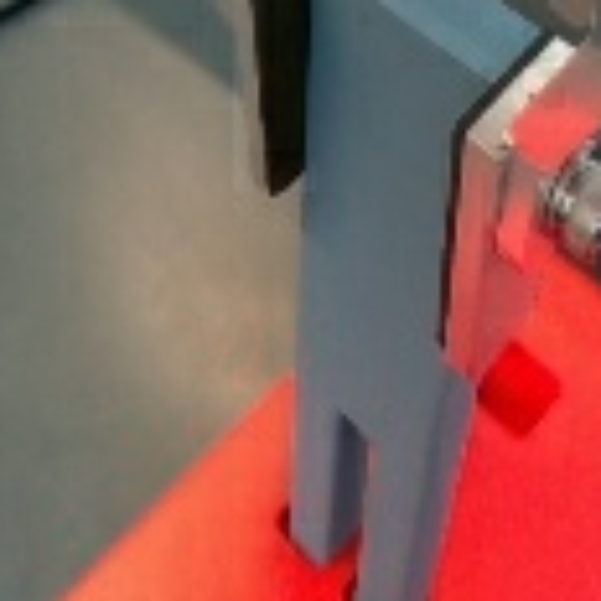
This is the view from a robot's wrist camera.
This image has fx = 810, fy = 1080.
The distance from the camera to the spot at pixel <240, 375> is 30.8 cm.
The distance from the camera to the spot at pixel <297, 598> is 20.4 cm.
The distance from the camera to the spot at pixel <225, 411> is 29.8 cm.
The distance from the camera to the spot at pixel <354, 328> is 16.1 cm.
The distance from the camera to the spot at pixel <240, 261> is 34.2 cm.
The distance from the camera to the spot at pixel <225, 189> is 36.6 cm.
